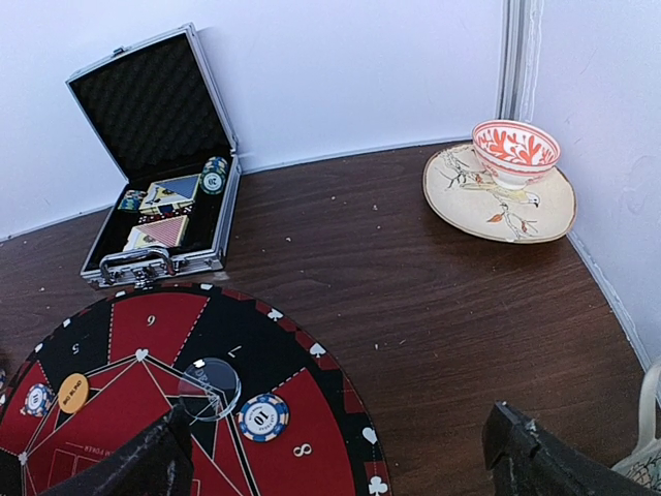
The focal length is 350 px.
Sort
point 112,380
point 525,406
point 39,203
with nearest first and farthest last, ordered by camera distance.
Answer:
point 525,406 < point 112,380 < point 39,203

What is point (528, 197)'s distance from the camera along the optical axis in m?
0.389

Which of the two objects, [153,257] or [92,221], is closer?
[153,257]

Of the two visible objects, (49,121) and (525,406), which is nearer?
(525,406)

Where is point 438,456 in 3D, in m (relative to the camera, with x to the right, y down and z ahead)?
(0.078, 0.160, 0.226)

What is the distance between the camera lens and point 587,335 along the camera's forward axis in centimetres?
26.7

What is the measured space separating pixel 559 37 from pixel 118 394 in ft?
2.177

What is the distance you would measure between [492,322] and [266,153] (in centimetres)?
41.1

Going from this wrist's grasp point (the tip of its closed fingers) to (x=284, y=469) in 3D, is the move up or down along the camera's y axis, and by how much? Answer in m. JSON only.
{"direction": "down", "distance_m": 0.119}

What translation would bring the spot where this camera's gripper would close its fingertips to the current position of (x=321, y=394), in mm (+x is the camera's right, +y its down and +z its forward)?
(-13, 69, 181)

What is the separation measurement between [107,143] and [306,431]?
49.8cm

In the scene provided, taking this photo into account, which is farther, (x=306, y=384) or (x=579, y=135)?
(x=579, y=135)

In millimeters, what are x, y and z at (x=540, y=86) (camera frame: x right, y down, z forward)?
(301, -233, 417)

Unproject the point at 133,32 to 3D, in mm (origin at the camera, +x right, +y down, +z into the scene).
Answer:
(-281, -296, 369)

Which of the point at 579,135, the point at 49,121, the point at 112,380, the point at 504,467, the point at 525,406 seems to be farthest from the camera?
the point at 49,121

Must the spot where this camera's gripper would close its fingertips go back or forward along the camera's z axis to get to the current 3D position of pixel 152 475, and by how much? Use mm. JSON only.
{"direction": "back", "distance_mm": 25}

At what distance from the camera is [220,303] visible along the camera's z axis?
0.354m

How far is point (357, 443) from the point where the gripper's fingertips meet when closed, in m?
0.179

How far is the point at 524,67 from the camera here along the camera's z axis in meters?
0.429

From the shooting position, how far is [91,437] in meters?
0.253

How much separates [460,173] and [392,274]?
185mm

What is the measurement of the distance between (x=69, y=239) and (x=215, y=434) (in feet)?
1.526

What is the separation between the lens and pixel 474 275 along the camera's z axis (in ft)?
1.110

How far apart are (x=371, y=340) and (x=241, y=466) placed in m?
0.158

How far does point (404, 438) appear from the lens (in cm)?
24.0

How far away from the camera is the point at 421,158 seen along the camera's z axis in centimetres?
49.4

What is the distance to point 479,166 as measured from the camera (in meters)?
0.444
